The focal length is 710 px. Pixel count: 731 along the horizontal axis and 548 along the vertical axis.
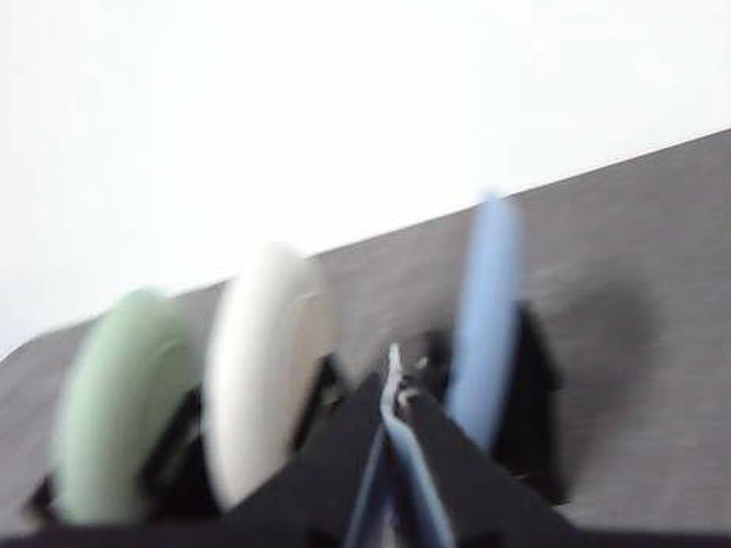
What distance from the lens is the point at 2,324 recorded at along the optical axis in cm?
117.8

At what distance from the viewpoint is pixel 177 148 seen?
3.015 ft

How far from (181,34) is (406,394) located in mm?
800

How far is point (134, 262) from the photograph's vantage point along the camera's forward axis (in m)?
1.044

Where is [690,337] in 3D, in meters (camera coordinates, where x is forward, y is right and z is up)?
(0.511, 0.234, -0.046)

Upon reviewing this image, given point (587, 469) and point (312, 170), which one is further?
point (312, 170)

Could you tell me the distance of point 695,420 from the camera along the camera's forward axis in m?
0.451

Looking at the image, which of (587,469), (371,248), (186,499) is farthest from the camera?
(371,248)

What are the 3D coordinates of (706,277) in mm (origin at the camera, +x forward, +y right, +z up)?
(559, 269, -3)

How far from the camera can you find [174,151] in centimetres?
92.3

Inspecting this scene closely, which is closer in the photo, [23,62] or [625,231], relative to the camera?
[625,231]

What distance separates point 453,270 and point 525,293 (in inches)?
4.34

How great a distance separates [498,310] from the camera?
38.2 cm

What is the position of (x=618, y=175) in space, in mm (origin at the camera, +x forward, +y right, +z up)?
(765, 275, 107)

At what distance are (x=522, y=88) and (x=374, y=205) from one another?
237 millimetres

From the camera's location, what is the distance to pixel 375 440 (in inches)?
4.04

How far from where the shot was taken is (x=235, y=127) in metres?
0.883

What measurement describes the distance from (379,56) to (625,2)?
0.261 meters

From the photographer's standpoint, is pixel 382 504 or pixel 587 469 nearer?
pixel 382 504

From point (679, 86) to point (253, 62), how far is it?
46.8 centimetres

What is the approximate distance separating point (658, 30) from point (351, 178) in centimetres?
38.1

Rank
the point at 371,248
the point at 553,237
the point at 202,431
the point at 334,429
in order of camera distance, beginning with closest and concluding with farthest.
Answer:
the point at 334,429
the point at 202,431
the point at 553,237
the point at 371,248

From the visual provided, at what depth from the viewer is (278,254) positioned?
0.496 m
